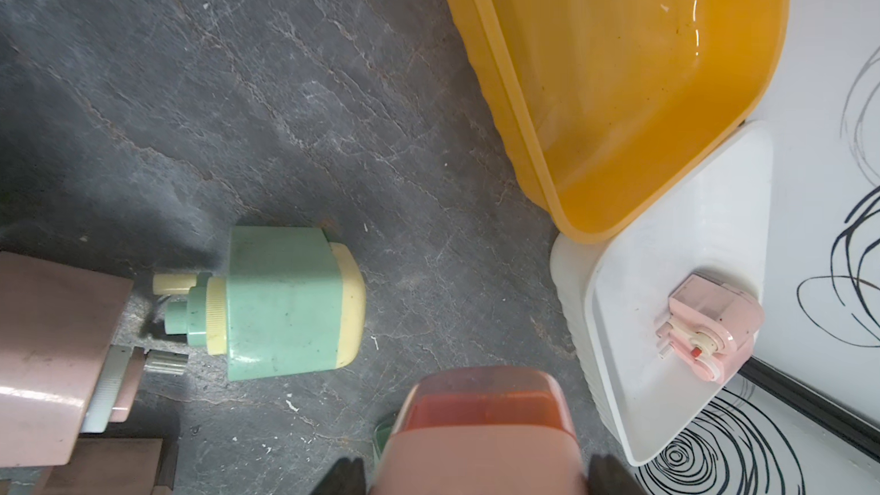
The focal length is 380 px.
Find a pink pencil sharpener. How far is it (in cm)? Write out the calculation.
Location: (711, 327)
Edge pixels: (693, 370), (726, 284)
Size in the image = sqrt((726 - 693)^2 + (370 - 284)^2) = 92 px
True size: about 11.2 cm
Distance = focal length * true size / size in the image = 380 * 11.2 / 92 = 46.3 cm
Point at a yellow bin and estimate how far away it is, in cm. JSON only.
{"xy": [619, 12], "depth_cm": 30.0}
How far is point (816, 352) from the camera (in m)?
0.609
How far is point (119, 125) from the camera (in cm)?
18.7
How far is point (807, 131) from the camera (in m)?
0.437
